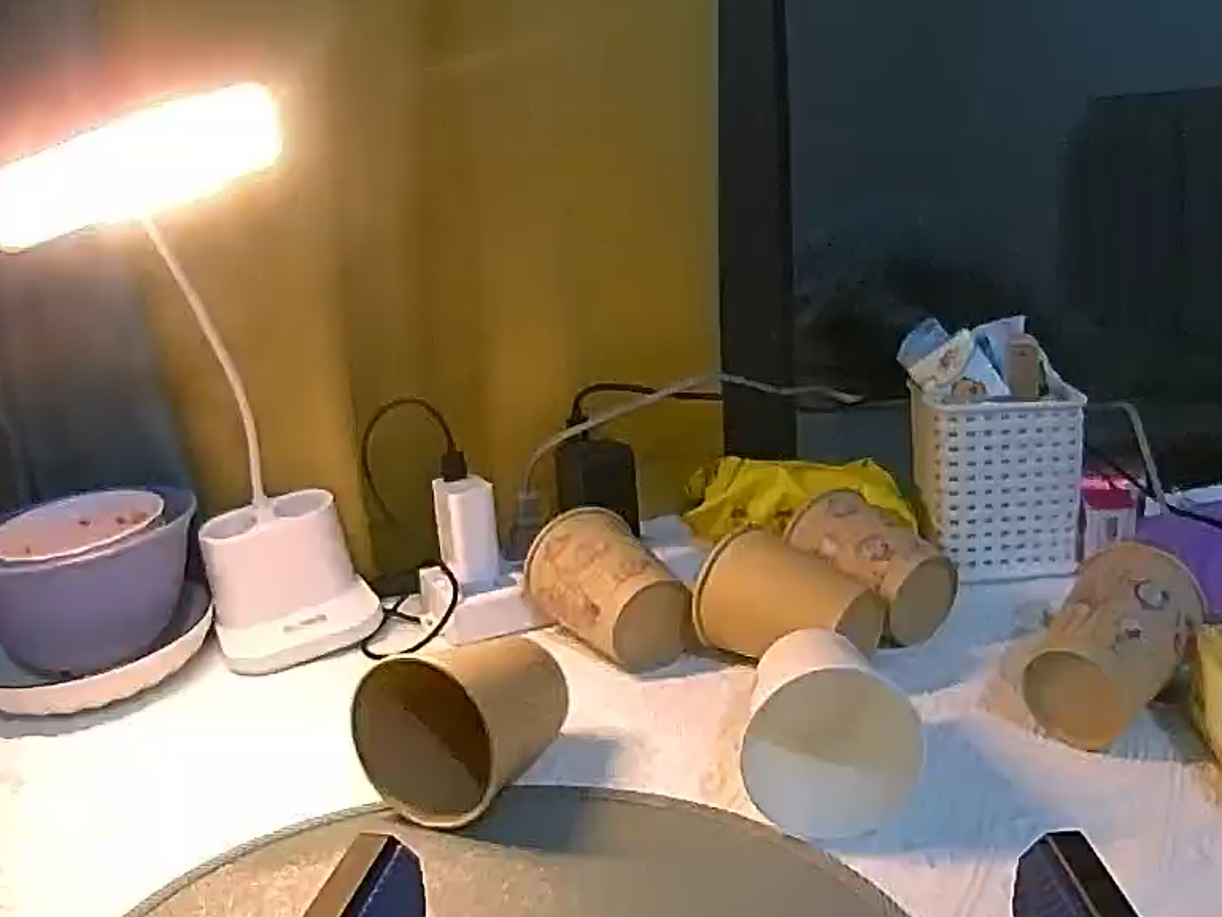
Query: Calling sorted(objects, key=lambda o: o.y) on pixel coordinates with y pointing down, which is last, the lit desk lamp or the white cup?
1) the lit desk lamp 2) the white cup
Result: 2)
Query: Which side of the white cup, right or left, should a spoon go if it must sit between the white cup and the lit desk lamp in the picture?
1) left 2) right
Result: 1)
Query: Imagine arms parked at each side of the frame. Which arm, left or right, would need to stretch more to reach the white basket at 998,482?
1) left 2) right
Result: 1)
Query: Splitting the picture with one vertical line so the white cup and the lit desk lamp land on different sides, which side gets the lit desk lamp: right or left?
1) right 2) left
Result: 2)
